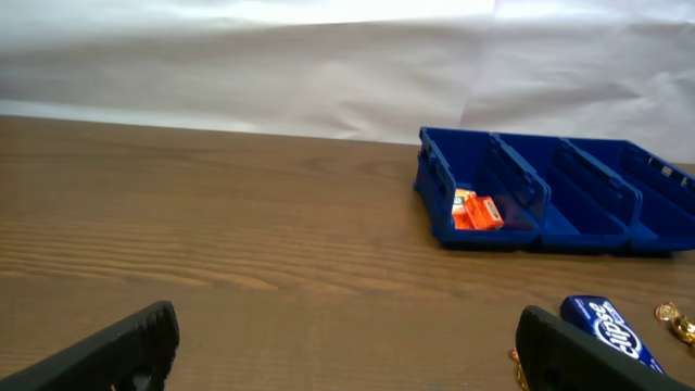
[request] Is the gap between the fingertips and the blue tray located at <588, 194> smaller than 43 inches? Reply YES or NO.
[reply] YES
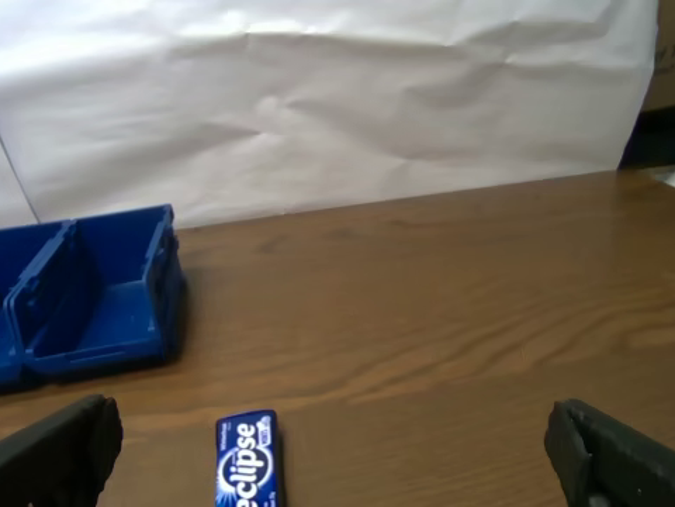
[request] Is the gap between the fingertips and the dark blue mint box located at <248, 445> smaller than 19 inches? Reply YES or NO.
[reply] YES
